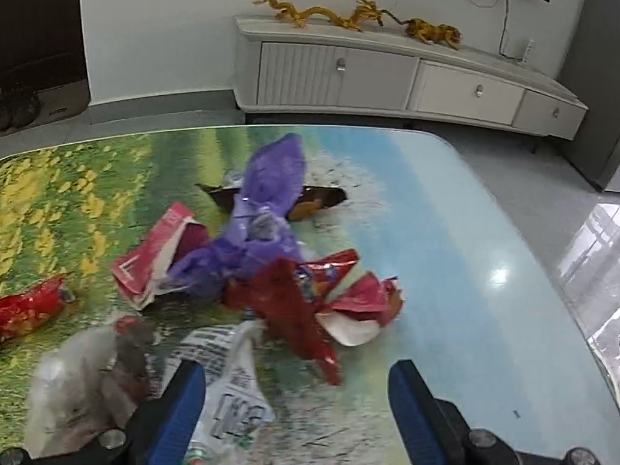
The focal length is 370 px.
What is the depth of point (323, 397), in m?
0.201
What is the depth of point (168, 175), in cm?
32.1
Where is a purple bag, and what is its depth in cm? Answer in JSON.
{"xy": [257, 235], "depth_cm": 19.3}
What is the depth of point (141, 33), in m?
1.089
